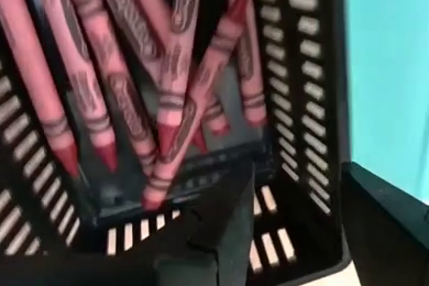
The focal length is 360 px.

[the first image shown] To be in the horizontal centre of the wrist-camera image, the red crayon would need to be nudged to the right.
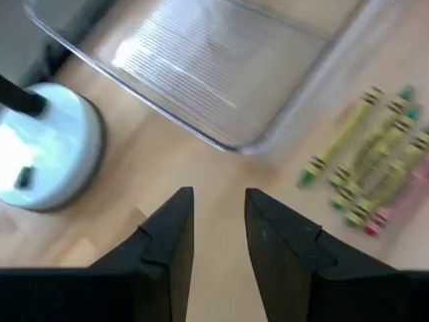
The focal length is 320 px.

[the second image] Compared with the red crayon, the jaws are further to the left in the image.
